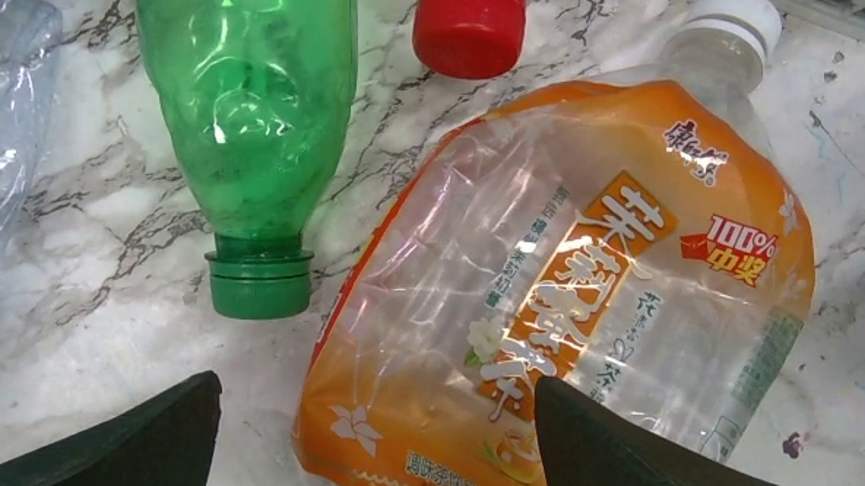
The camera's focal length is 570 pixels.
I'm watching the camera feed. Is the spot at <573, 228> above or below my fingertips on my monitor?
Above
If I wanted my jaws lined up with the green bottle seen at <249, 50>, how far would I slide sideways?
Left 1.2 in
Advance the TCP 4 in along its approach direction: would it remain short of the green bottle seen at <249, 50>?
No
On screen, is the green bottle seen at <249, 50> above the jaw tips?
Yes
